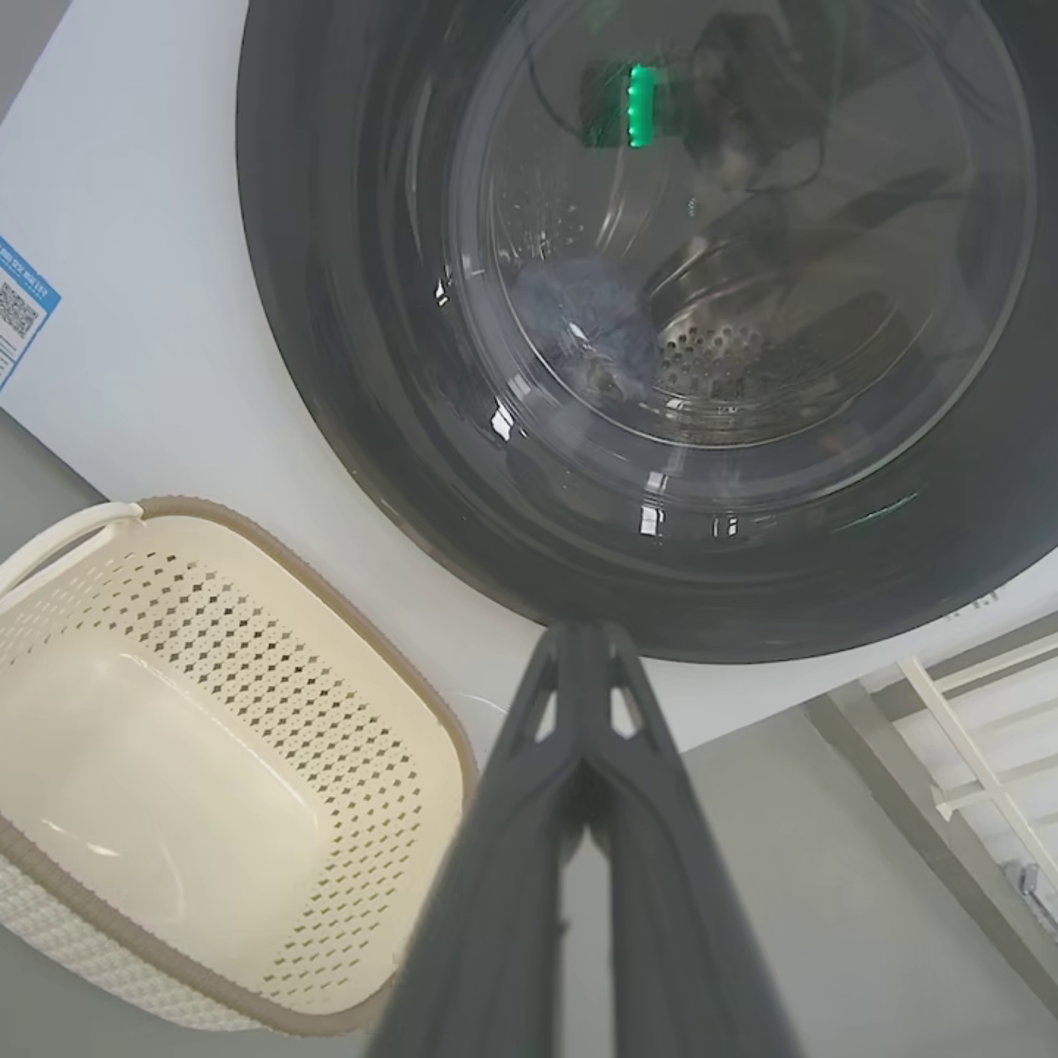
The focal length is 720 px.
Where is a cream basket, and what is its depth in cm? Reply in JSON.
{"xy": [182, 773], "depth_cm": 49.4}
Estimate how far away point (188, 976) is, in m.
0.314
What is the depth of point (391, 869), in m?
0.477
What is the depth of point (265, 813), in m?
0.527
